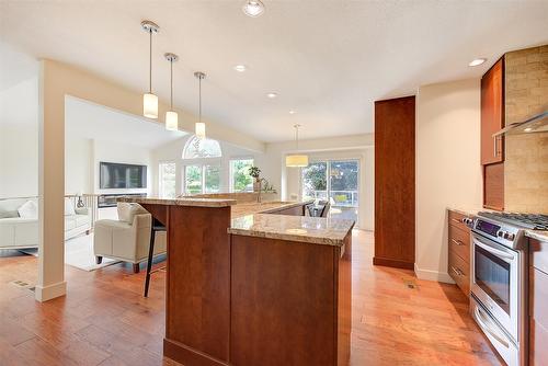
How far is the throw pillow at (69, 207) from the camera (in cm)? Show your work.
Edge pixels: (68, 197), (68, 215)
Real span ≈ 40.1 cm
Span in pixels = 215 − 197 = 18 px
Focal length ≈ 240 px
Distance = focal length × real span / span in pixels = 240 × 40.1 / 18 = 534.7 cm
